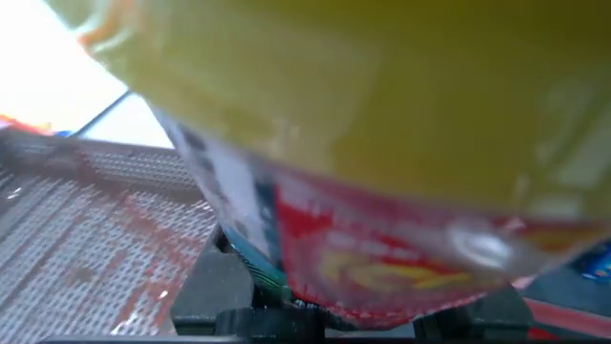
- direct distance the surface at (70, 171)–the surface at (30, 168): 6 cm
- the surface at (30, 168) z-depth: 48 cm
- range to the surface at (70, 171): 49 cm
